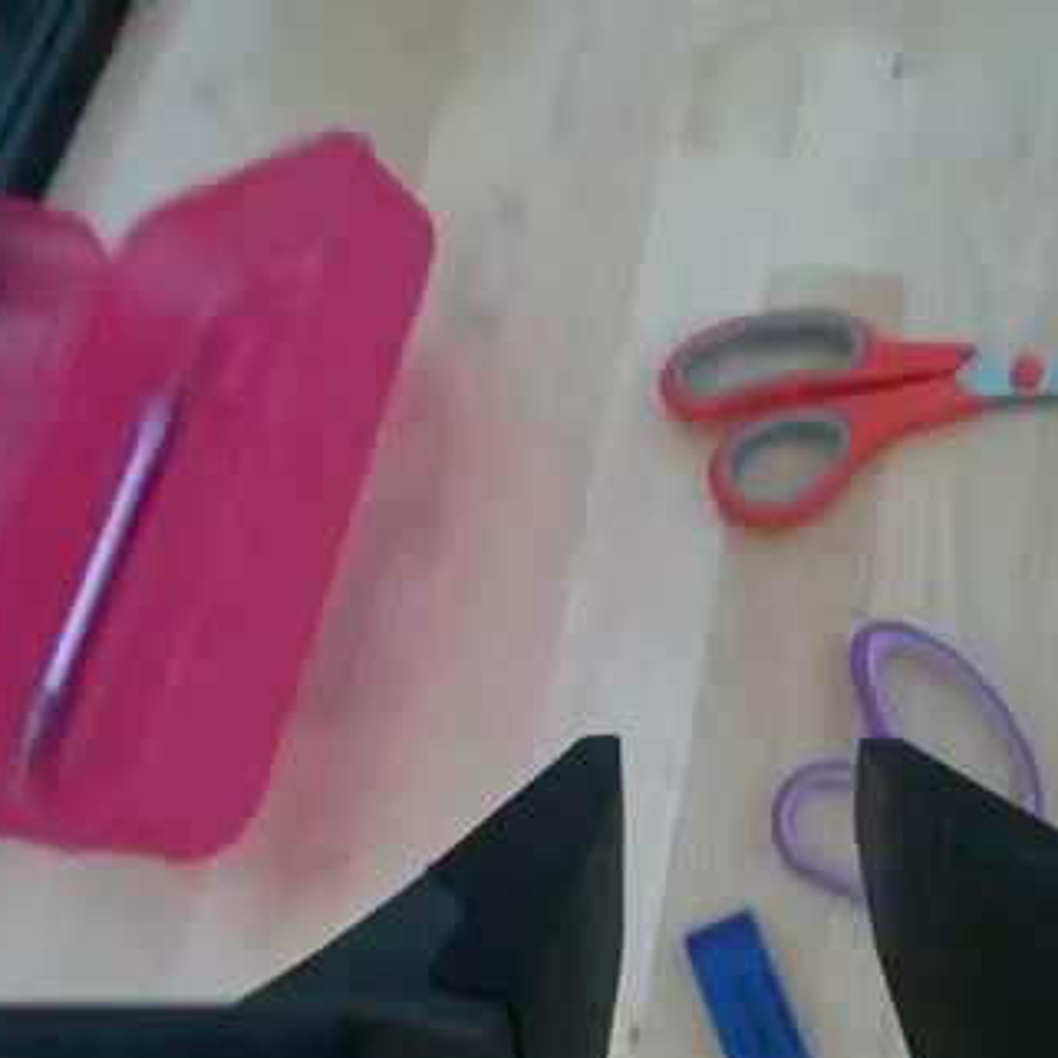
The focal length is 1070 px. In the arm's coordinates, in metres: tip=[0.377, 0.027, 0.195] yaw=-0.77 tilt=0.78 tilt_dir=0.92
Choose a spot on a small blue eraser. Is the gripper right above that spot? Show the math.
Small blue eraser: at (730, 960)
Spot straight below the gripper: (772, 969)
Offset right in the image ≈ -0.012 m
Offset up in the image ≈ 0.002 m
Image right, in the arm's axes = (cos(yaw), sin(yaw)) = (cos(-0.77), sin(-0.77)) = (0.718, -0.696)
Image up, in the arm's axes = (-sin(yaw), cos(yaw)) = (0.696, 0.718)
Move = offset right × image right + offset up × image up = -0.012 × (0.718, -0.696) + 0.002 × (0.696, 0.718) = (-0.007, 0.010) m
Target = tip + move = (0.377, 0.027) + (-0.007, 0.010) = (0.370, 0.037) m
Distance to move = √((-0.007)² + 0.010²) = 0.012 m
Lined up (within 0.02 m)? 0.012 < 0.02, so yes
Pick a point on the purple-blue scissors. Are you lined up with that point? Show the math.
Purple-blue scissors: at (884, 641)
Spot straight below the gripper: (772, 969)
Offset right in the image ≈ 0.037 m
Offset up in the image ≈ 0.090 m
Image right, in the arm's axes = (cos(yaw), sin(yaw)) = (cos(-0.77), sin(-0.77)) = (0.718, -0.696)
Image up, in the arm's axes = (-sin(yaw), cos(yaw)) = (0.696, 0.718)
Move = offset right × image right + offset up × image up = 0.037 × (0.718, -0.696) + 0.090 × (0.696, 0.718) = (0.089, 0.039) m
Target = tip + move = (0.377, 0.027) + (0.089, 0.039) = (0.466, 0.066) m
Distance to move = √(0.089² + 0.039²) = 0.097 m
Lined up (within 0.02 m)? 0.097 ≥ 0.02, so no
